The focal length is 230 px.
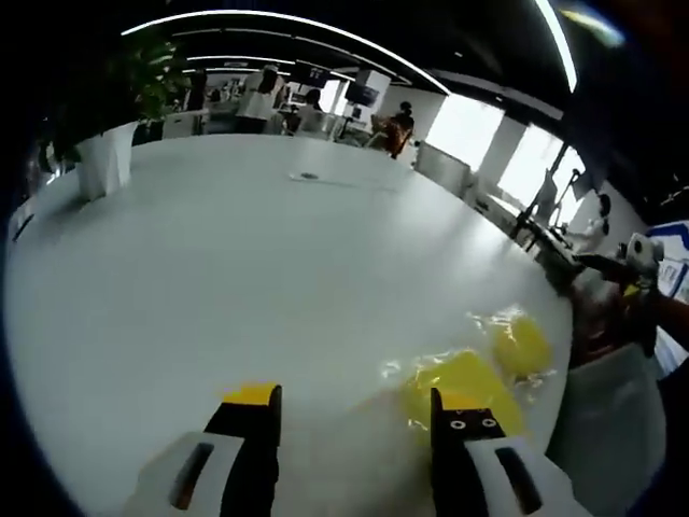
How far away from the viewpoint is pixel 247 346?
0.145 meters

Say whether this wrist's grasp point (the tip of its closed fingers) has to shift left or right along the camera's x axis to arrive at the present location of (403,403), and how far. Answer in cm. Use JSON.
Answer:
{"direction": "right", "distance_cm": 3.7}

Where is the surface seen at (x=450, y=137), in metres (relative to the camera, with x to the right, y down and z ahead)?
(2.116, -3.222, 4.066)

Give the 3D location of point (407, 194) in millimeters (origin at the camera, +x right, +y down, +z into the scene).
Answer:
(137, -231, 571)

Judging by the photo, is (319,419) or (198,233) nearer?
(319,419)

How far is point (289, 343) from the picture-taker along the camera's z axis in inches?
6.28

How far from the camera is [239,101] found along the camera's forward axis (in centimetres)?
155.5

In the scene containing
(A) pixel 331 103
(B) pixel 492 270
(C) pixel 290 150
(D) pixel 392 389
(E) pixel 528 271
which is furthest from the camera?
(A) pixel 331 103

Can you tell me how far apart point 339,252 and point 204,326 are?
0.558ft

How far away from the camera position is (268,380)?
0.133 meters

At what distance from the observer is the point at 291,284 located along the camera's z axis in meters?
0.203

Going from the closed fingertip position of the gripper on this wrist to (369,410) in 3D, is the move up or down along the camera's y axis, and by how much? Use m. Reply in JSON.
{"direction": "down", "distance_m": 0.039}

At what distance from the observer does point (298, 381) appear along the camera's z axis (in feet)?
0.457

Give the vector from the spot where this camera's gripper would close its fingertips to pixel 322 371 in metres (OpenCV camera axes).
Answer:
(-0.021, 0.013, 0.027)

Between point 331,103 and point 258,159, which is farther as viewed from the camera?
point 331,103

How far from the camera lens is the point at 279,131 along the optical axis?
7.474 ft

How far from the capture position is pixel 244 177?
1.167 feet

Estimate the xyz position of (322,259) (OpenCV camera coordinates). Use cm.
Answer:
(-3.7, -2.3, 24.5)

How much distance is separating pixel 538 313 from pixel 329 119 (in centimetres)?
264.8

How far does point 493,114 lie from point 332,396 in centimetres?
548.6

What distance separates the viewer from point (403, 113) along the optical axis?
263.5cm

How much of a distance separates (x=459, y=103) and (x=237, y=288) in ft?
19.189

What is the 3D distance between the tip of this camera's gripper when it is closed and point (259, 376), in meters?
0.063

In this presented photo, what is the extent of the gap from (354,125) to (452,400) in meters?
3.896

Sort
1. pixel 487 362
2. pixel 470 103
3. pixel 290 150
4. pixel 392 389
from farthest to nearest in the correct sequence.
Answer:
pixel 470 103, pixel 290 150, pixel 487 362, pixel 392 389

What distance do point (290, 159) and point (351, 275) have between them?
0.432m

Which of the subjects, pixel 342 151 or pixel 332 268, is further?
pixel 342 151
